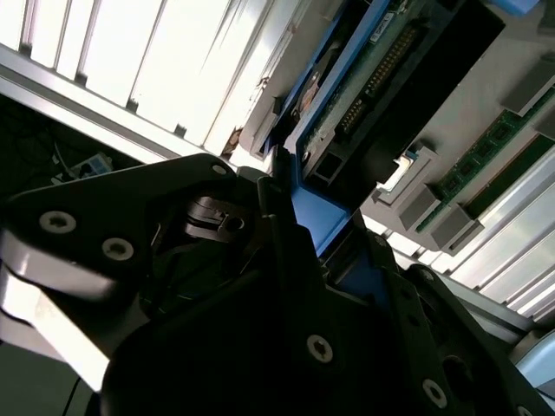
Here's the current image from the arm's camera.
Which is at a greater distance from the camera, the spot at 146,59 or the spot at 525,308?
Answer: The spot at 525,308 is the farther one.
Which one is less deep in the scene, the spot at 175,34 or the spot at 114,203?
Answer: The spot at 114,203, by the look of it.
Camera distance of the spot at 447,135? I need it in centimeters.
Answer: Around 25.5 cm.
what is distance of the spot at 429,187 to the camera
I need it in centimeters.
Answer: 27.2 cm.
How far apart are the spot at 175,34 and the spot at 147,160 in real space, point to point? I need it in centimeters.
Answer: Close to 10.1 cm.
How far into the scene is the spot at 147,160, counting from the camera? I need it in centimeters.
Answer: I'd estimate 28.1 cm.
